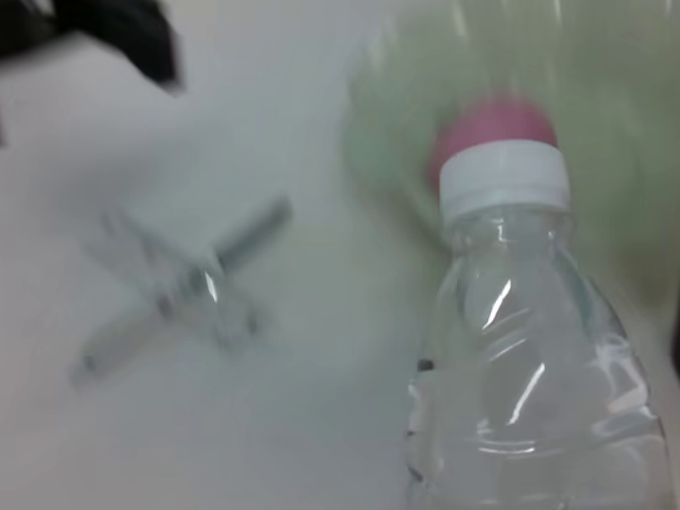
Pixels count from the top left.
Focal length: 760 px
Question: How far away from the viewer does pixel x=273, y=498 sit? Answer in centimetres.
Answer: 32.5 cm

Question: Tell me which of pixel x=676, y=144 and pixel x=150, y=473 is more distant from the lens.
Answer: pixel x=676, y=144

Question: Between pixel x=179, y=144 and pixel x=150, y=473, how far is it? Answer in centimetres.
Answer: 25.5 cm

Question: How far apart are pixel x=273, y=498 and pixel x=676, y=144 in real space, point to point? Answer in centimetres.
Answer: 28.7 cm

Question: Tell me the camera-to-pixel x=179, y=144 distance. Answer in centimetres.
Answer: 52.9 cm

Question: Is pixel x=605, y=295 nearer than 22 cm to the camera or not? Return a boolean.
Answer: false

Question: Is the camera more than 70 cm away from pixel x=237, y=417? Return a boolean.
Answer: false

